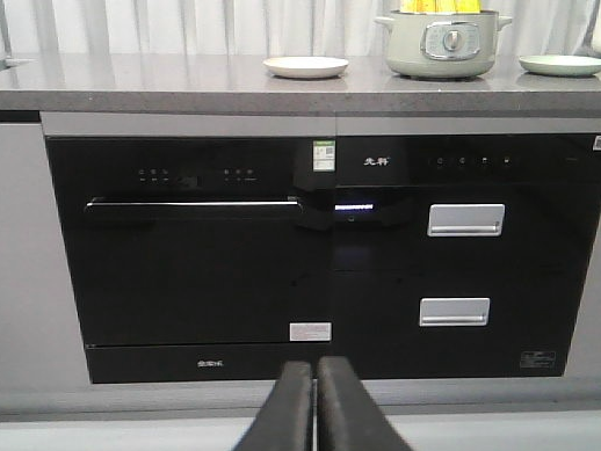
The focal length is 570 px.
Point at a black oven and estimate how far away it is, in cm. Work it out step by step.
Pixel: (414, 255)
Endpoints: (68, 259), (588, 256)
Span in pixels = √((588 - 68)² + (259 - 256)²) = 520 px
Actual span ≈ 115.4 cm
Depth = focal length × actual span / span in pixels = 570 × 115.4 / 520 = 126.5 cm
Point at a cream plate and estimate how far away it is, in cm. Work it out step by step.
Pixel: (288, 66)
Endpoints: (267, 67), (345, 67)
Span in pixels = 345 - 267 = 78 px
Actual span ≈ 17.0 cm
Depth = focal length × actual span / span in pixels = 570 × 17.0 / 78 = 124.2 cm
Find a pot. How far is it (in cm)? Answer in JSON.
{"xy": [431, 45], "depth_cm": 118.7}
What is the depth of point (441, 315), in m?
1.37
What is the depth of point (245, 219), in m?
1.23
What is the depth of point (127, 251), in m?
1.25
